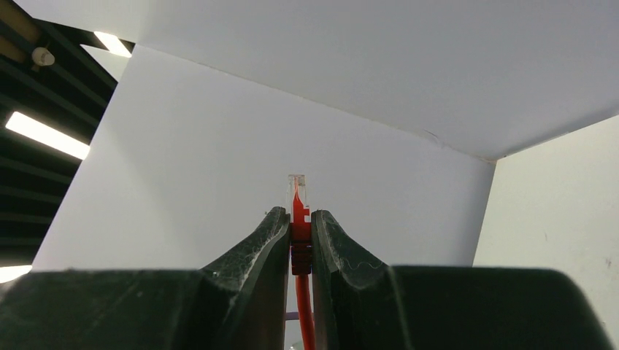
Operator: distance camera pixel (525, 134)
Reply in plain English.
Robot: The camera depth at pixel (525, 134) is 62.6 centimeters.
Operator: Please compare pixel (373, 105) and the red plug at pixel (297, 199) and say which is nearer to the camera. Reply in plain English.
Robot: In the depth comparison of pixel (373, 105) and the red plug at pixel (297, 199), the closer one is the red plug at pixel (297, 199).
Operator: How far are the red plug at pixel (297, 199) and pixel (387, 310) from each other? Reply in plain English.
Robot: The estimated distance from pixel (387, 310) to the red plug at pixel (297, 199) is 10.4 centimeters.
